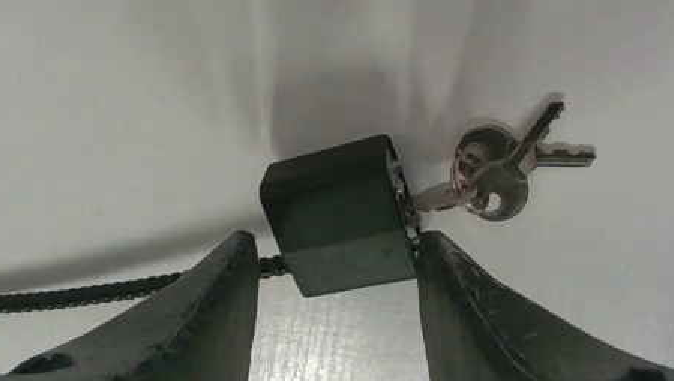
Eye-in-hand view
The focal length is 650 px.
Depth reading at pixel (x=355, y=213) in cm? Maybe 14.6 centimetres.
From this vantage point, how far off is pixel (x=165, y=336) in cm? That's 8.8 centimetres.
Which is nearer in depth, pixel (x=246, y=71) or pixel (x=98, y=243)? Pixel (x=246, y=71), it seems.
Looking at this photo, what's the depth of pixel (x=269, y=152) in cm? 16.3 centimetres from the camera.
